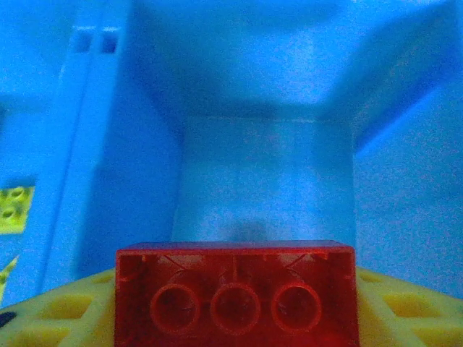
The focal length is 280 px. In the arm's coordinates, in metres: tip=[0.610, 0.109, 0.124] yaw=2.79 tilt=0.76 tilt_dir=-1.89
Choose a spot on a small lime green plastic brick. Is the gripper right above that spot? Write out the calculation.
Small lime green plastic brick: pixel (17, 199)
Going straight down, the gripper lands at: (236, 281)
Gap right in the image ≈ -0.159 m
Gap up in the image ≈ 0.050 m
Image right, in the arm's axes = (cos(yaw), sin(yaw)) = (cos(2.79), sin(2.79)) = (-0.939, 0.344)
Image up, in the arm's axes = (-sin(yaw), cos(yaw)) = (-0.344, -0.939)
Move = gap right × image right + gap up × image up = -0.159 × (-0.939, 0.344) + 0.050 × (-0.344, -0.939) = (0.132, -0.102) m
Target = tip + move = (0.610, 0.109) + (0.132, -0.102) = (0.742, 0.007) m
Length of the move = √(0.132² + (-0.102)²) = 0.167 m
Lined up (within 0.02 m)? 0.167 ≥ 0.02, so no
